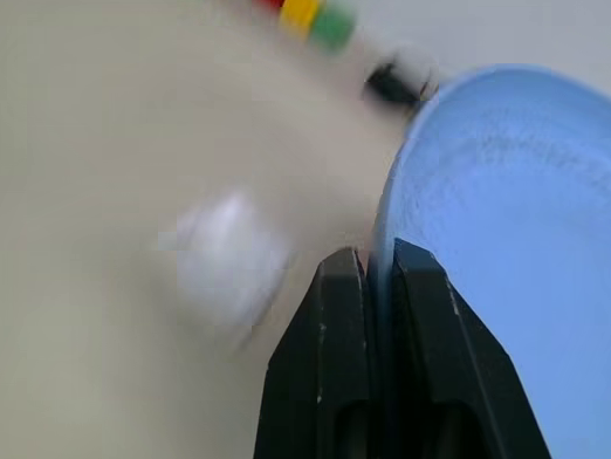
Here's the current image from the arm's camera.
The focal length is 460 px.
Between the spot at pixel (335,338) and the spot at pixel (563,111), the one closer to the camera is the spot at pixel (335,338).
Of the two, the spot at pixel (570,201) and the spot at pixel (294,362), the farther is the spot at pixel (570,201).
In the comparison between the spot at pixel (358,321) and the spot at pixel (568,261), the closer to the camera is the spot at pixel (358,321).
From the viewpoint of this photo, the spot at pixel (578,93) is 6.9 inches away.
distance from the spot at pixel (563,111) to the spot at pixel (578,93) is roughly 0.4 inches
